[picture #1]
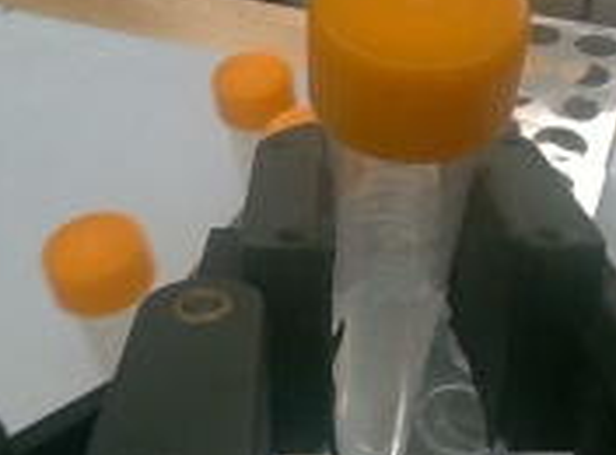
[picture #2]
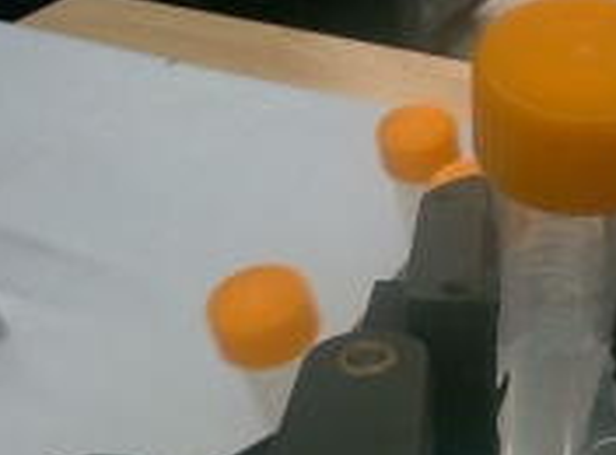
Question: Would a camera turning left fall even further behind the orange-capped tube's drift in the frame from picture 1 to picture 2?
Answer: Yes

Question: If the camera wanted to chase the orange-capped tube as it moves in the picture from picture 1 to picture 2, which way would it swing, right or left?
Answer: Right

